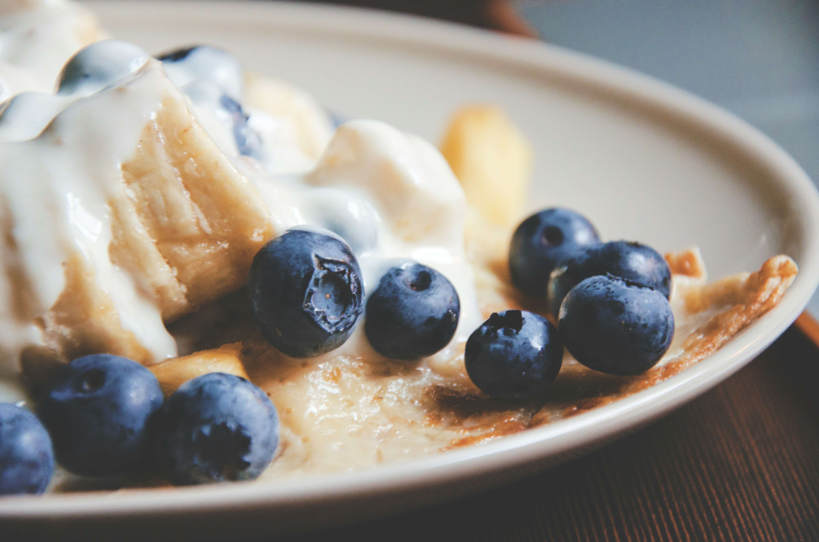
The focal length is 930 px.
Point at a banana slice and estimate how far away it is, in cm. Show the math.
Position in the image: (489, 161)
Edge pixels: (468, 106), (513, 223)
Apparent size = sqrt((513 - 468)^2 + (223 - 106)^2) = 125 px
Physical size ≈ 2.2 cm
Depth = focal length * physical size / apparent size = 930 * 2.2 / 125 = 16.4 cm
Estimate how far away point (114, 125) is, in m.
0.099
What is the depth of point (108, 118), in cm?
9.9
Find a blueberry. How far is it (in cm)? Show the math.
Position in the image: (305, 292)
Edge pixels: (303, 227), (308, 356)
Apparent size = sqrt((308 - 303)^2 + (356 - 227)^2) = 129 px
Physical size ≈ 1.4 cm
Depth = focal length * physical size / apparent size = 930 * 1.4 / 129 = 10.1 cm
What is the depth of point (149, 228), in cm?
10.2
